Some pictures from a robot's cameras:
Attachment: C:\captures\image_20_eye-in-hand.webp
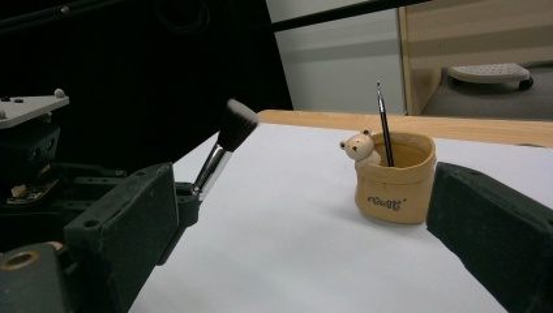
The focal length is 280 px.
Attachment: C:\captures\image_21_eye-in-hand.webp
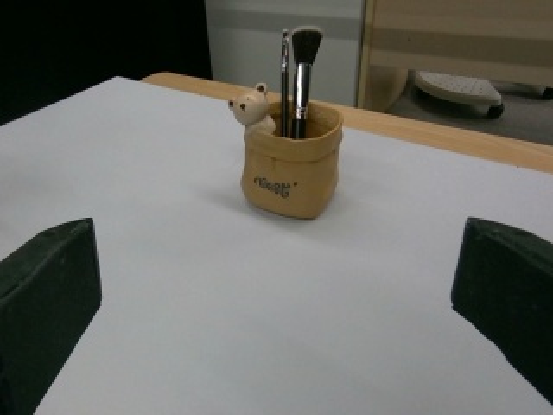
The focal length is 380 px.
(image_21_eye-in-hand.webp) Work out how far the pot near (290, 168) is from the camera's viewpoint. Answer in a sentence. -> The pot near (290, 168) is at a depth of 29 cm.
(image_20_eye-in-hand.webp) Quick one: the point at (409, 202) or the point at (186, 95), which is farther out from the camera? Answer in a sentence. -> Between the point at (409, 202) and the point at (186, 95), the one that lies farther from the camera is the point at (186, 95).
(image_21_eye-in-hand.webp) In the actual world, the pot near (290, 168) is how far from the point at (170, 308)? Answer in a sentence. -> From the pot near (290, 168) to the point at (170, 308) it is 13 cm.
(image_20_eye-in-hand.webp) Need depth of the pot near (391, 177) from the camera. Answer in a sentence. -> From the lens, the pot near (391, 177) is about 27 cm away.
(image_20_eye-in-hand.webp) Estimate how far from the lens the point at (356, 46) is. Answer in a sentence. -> From the lens, the point at (356, 46) is about 146 cm away.
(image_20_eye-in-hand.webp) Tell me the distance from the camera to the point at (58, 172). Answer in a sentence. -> Looking through the camera, the point at (58, 172) is about 20 cm away.
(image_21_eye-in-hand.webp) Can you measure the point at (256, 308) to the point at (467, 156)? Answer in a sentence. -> Measured point to point, the point at (256, 308) and the point at (467, 156) are 27 cm apart.
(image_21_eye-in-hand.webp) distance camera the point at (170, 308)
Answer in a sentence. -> The point at (170, 308) has a depth from the camera of 25 cm.
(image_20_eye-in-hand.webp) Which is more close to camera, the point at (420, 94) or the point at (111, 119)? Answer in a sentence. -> The point at (420, 94) and the point at (111, 119) differ in depth, and the closer of them is the point at (111, 119).
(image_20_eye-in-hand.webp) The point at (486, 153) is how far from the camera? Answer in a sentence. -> The camera is separated from the point at (486, 153) by 35 cm.
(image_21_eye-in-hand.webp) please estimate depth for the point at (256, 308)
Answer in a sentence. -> Measured from the camera, the point at (256, 308) is 25 cm away.
